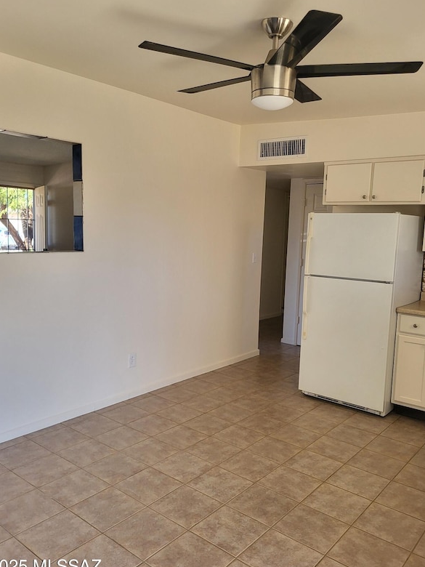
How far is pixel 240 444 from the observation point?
3063 mm

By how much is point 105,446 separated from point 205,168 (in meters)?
2.62

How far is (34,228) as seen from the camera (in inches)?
119

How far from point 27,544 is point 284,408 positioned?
7.27 ft

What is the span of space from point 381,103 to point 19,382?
3.30 meters

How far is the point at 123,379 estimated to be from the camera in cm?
376

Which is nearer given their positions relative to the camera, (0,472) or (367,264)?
(0,472)

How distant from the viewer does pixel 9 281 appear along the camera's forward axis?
2.92 m

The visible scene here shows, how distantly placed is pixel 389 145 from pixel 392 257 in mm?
1031

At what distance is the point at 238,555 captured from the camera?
202 cm

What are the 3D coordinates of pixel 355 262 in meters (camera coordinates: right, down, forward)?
(1.14, -0.16, 3.63)

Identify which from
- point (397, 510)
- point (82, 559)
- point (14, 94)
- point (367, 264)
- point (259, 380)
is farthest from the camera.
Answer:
point (259, 380)

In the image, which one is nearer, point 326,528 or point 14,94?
point 326,528

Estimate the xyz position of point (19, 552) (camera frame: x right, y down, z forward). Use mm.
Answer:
(-849, 1183, 1984)

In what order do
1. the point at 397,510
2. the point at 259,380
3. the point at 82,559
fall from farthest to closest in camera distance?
the point at 259,380 → the point at 397,510 → the point at 82,559

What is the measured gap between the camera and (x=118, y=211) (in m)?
3.55

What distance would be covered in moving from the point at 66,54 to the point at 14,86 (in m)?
0.40

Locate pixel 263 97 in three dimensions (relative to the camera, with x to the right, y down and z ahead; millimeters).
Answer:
(240, -878, 2155)

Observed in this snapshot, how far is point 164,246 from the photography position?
13.0 ft

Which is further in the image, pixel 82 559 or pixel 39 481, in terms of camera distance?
pixel 39 481

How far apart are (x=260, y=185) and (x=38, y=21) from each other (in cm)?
311

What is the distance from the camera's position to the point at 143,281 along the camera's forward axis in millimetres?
3823

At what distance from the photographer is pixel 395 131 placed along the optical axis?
3.77 metres
